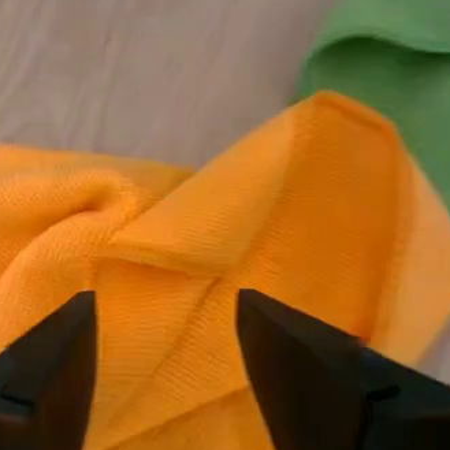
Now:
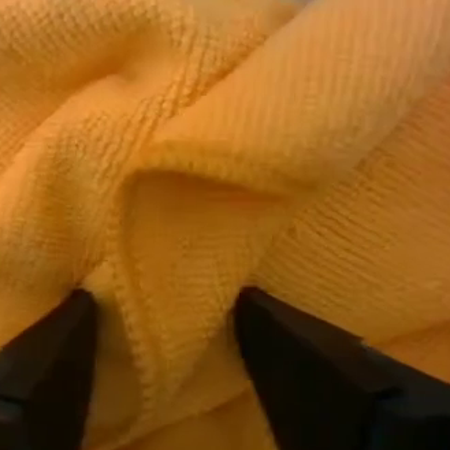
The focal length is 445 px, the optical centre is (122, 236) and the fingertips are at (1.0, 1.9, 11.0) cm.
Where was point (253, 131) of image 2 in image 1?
[170, 236]
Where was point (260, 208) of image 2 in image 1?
[183, 284]
